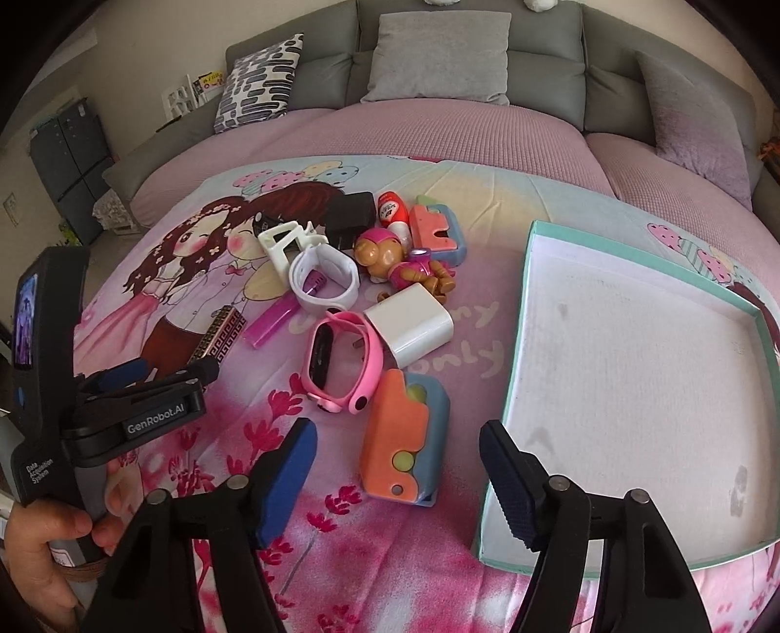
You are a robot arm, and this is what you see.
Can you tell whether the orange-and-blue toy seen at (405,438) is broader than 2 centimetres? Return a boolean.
true

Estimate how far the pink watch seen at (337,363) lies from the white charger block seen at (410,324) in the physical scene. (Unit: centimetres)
Best guess: 5.5 centimetres.

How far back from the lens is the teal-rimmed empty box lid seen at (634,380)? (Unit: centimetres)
Its depth is about 15.3 centimetres.

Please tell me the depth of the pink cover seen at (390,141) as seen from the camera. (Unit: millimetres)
That's 429 millimetres.

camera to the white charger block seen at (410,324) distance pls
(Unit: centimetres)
17.7 centimetres.

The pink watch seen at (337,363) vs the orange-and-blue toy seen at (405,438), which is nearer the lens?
The orange-and-blue toy, I think.

